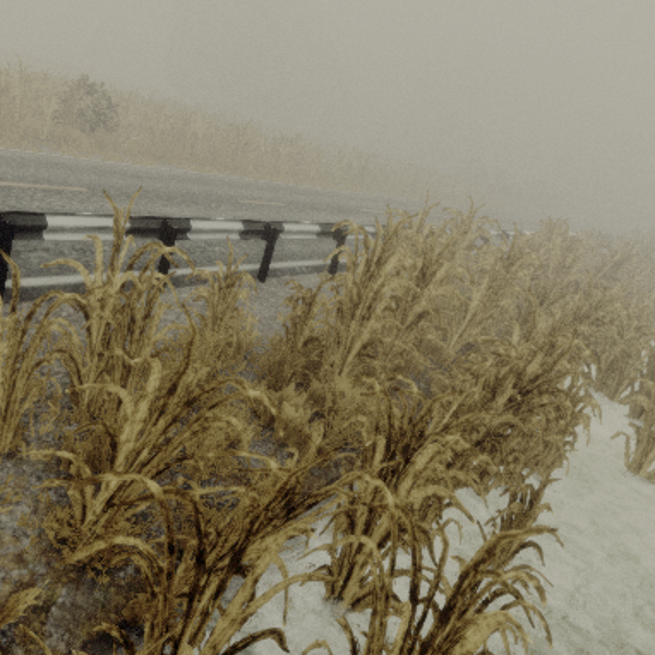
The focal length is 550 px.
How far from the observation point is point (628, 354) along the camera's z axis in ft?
28.6

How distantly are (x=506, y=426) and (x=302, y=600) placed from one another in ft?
7.79

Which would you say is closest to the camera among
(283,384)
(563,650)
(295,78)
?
(563,650)

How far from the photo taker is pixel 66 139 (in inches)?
601

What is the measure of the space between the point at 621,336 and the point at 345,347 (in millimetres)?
5502

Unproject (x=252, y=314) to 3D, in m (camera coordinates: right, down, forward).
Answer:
(-1.01, -0.22, 7.39)

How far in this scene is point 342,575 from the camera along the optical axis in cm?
388

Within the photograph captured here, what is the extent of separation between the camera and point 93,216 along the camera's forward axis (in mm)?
6106

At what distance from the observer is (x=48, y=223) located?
564cm

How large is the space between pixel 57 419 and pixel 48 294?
1.26 m

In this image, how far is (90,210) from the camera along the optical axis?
28.5 feet

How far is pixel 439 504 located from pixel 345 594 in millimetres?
865

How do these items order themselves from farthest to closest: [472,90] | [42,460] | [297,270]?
[472,90] → [297,270] → [42,460]

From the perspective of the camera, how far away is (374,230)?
11.3 metres

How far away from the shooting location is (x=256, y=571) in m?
2.31

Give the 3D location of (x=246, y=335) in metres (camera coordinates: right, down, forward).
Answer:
(-0.90, 0.04, 6.03)

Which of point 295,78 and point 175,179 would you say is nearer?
point 175,179

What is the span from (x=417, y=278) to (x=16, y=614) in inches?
182

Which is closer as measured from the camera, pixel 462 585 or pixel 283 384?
pixel 462 585

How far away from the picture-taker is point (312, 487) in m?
4.80

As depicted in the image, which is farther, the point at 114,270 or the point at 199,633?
the point at 114,270

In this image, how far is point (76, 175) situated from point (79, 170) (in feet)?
2.38
